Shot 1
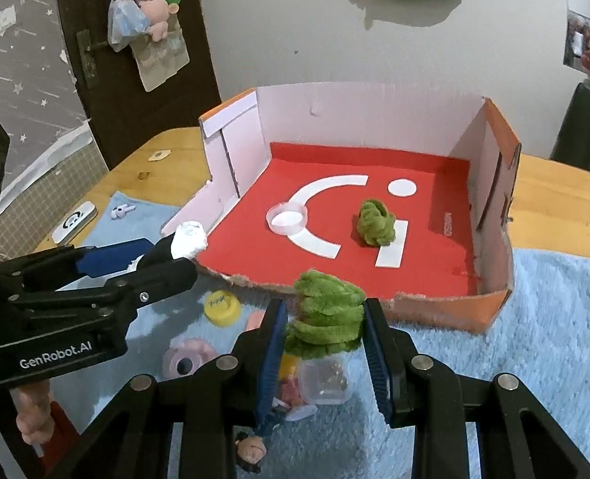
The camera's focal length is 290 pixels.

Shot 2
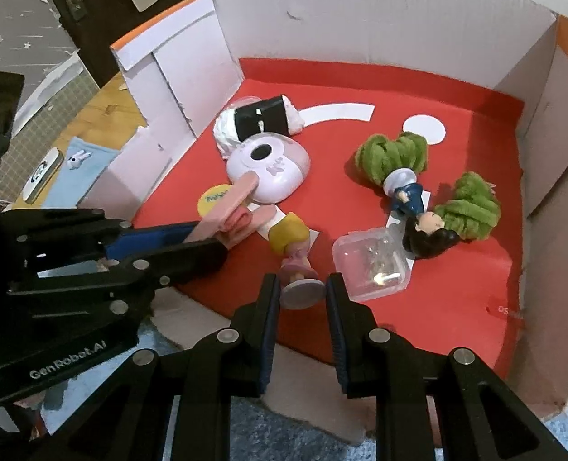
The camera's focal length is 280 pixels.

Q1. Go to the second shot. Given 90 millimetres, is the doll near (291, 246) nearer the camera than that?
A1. No

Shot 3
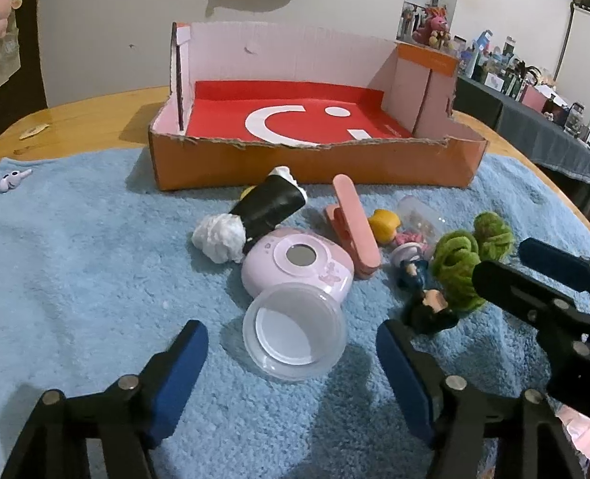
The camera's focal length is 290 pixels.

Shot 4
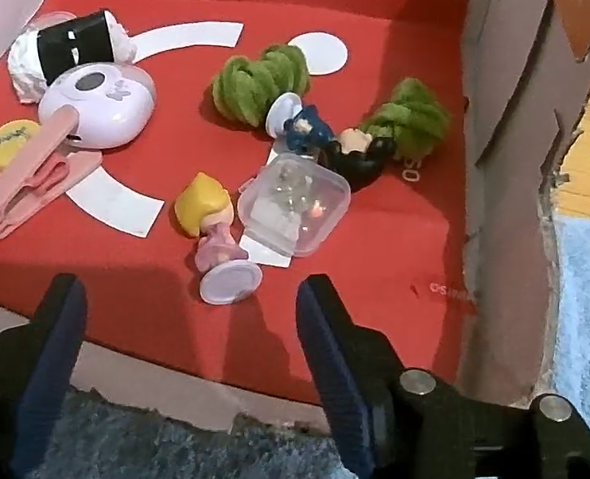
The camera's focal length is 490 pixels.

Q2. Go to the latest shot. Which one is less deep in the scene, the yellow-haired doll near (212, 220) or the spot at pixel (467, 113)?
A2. The yellow-haired doll near (212, 220)

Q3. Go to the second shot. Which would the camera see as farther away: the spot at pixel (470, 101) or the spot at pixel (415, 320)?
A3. The spot at pixel (470, 101)

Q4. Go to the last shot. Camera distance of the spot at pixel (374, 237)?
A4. 184 millimetres

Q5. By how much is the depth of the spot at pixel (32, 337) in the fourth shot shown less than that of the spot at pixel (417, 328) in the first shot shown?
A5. 106 millimetres

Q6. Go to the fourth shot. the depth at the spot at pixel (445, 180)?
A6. 198 millimetres

